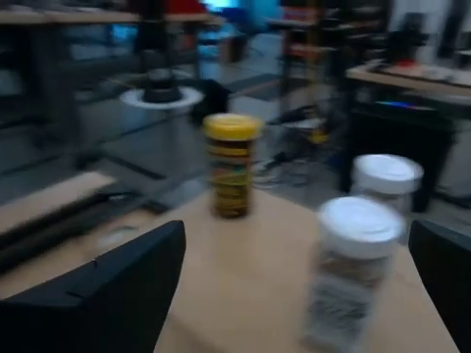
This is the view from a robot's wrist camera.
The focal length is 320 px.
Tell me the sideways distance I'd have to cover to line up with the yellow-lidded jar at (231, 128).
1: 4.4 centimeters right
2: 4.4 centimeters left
2
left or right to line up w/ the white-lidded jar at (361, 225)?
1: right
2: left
1
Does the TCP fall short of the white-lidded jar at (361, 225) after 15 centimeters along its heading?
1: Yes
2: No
2
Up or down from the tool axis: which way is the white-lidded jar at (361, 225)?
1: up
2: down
2
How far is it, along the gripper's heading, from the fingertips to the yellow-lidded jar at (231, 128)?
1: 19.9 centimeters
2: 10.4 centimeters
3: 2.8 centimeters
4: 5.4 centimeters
1
